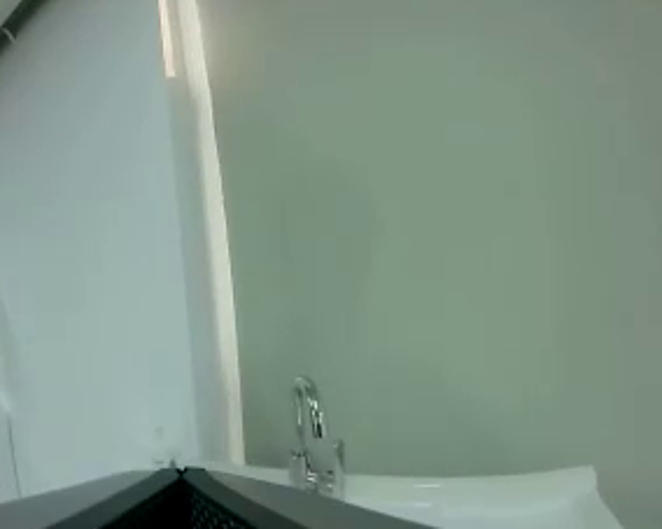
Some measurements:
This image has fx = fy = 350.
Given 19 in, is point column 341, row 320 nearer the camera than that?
no

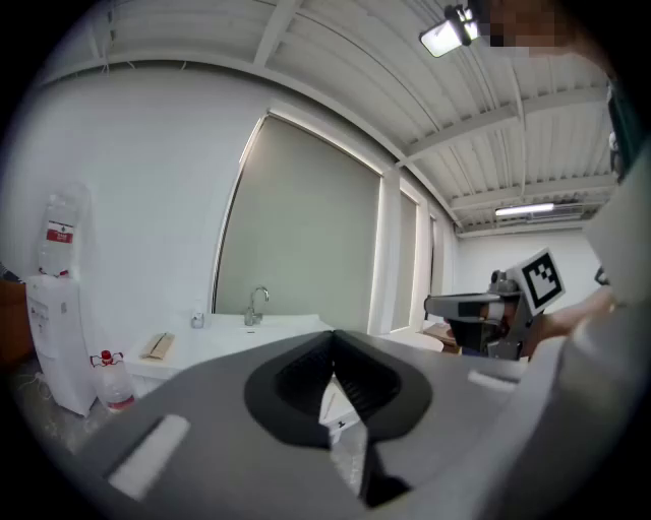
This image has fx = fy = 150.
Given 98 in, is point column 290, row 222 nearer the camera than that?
yes

